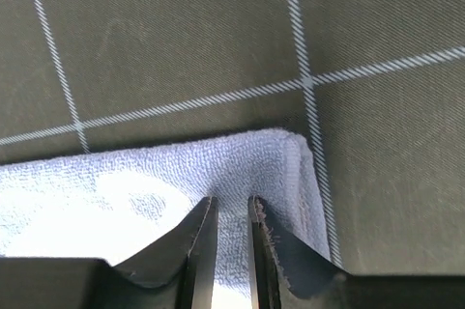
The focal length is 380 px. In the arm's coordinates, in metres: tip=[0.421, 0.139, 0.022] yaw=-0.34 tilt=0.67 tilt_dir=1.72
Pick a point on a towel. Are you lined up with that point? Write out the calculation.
Towel: pixel (102, 205)
Going straight down, the gripper lands at: (233, 207)
Error right in the picture ≈ -0.065 m
Error up in the picture ≈ -0.009 m
Picture right, in the arm's axes = (cos(yaw), sin(yaw)) = (cos(-0.34), sin(-0.34)) = (0.943, -0.333)
Picture up, in the arm's axes = (-sin(yaw), cos(yaw)) = (0.333, 0.943)
Move = error right · picture right + error up · picture up = -0.065 · (0.943, -0.333) + (-0.009) · (0.333, 0.943) = (-0.064, 0.013) m
Goal = tip + move = (0.421, 0.139) + (-0.064, 0.013) = (0.357, 0.152) m
Length of the move = √((-0.064)² + 0.013²) = 0.065 m
Lined up (within 0.02 m)? 0.065 ≥ 0.02, so no
